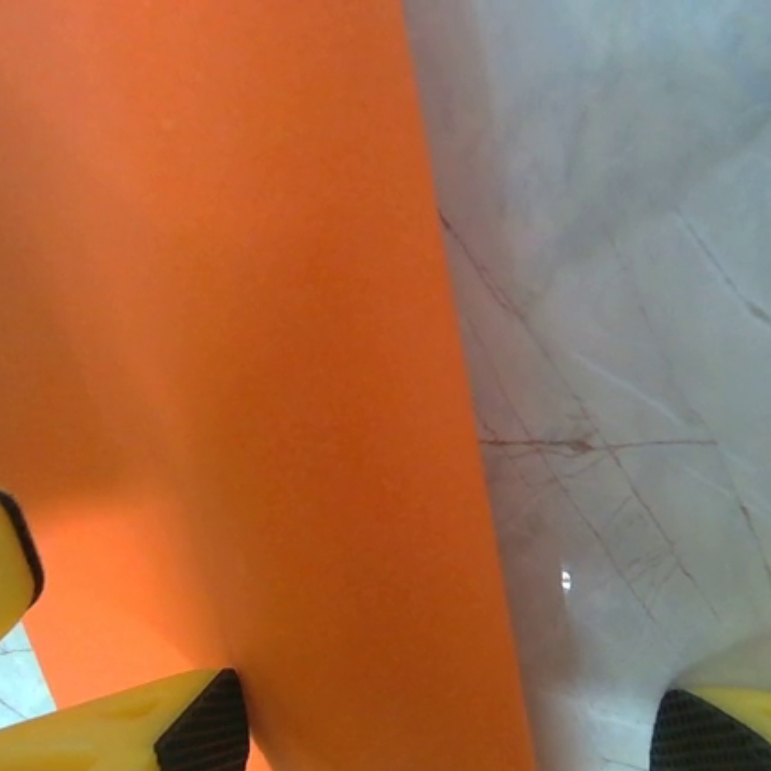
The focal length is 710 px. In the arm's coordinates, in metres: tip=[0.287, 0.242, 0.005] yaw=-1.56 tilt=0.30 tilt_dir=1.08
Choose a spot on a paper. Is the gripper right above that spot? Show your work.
Paper: at (192, 362)
Spot straight below the gripper: (470, 690)
Gap right in the image ≈ -0.037 m
Gap up in the image ≈ 0.043 m
Image right, in the arm's axes = (cos(yaw), sin(yaw)) = (cos(-1.56), sin(-1.56)) = (0.011, -1.000)
Image up, in the arm's axes = (-sin(yaw), cos(yaw)) = (1.000, 0.011)
Move = gap right × image right + gap up × image up = -0.037 × (0.011, -1.000) + 0.043 × (1.000, 0.011) = (0.043, 0.037) m
Target = tip + move = (0.287, 0.242) + (0.043, 0.037) = (0.330, 0.279) m
Distance to move = √(0.043² + 0.037²) = 0.057 m
Lined up (within 0.02 m)? 0.057 ≥ 0.02, so no
